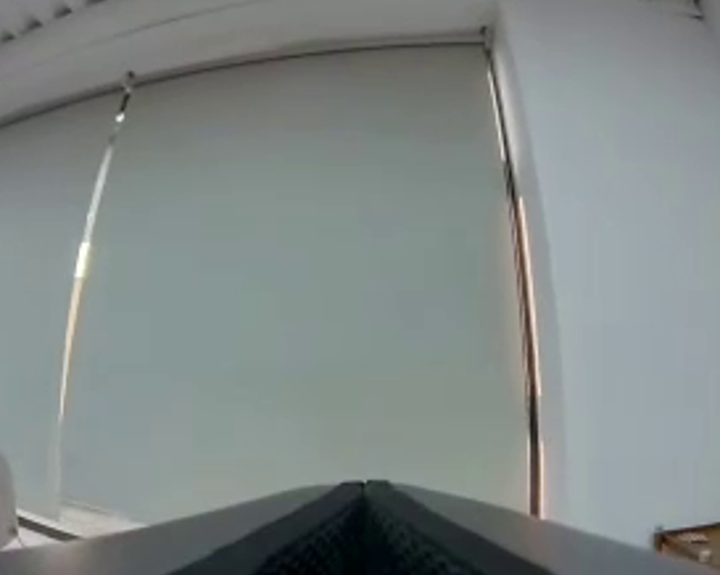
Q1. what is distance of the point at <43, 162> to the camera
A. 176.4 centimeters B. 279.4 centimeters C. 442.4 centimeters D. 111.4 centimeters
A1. A.

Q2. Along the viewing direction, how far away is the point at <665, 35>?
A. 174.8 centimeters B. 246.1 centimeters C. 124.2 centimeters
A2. C.

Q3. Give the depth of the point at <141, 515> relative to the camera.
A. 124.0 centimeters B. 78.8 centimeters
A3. A.

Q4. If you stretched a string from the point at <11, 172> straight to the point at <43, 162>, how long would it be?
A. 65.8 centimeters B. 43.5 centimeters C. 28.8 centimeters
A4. C.

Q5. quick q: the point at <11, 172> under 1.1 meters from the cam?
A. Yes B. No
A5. B.

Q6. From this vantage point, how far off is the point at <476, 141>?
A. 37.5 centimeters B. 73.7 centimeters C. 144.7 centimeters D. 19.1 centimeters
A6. C.

